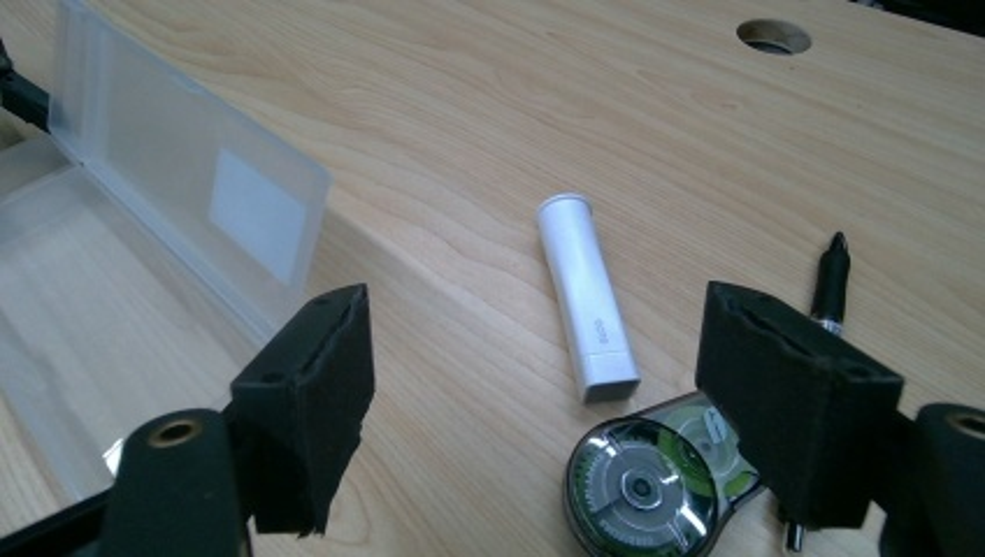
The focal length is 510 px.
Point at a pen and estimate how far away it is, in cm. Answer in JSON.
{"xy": [835, 261], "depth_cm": 22.1}
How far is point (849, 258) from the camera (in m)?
0.22
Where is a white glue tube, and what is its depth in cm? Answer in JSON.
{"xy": [607, 377], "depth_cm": 17.8}
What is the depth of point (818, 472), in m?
0.07
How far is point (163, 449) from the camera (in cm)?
6.1
